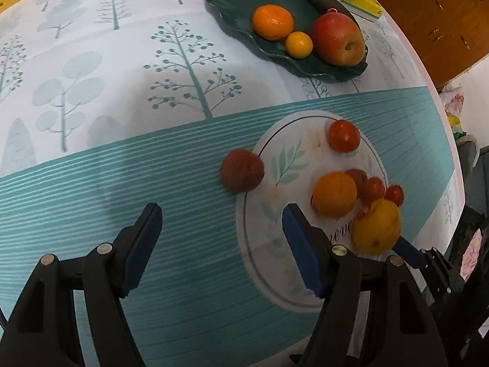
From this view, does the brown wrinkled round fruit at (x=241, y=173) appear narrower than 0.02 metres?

no

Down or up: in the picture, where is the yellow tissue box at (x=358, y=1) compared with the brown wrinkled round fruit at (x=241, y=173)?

up

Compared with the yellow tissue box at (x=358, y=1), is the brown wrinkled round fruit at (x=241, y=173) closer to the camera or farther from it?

closer

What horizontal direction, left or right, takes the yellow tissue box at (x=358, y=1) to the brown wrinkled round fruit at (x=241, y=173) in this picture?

left

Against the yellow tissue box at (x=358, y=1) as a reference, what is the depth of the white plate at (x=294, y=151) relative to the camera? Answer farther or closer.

closer

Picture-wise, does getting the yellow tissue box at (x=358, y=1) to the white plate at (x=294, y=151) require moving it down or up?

down

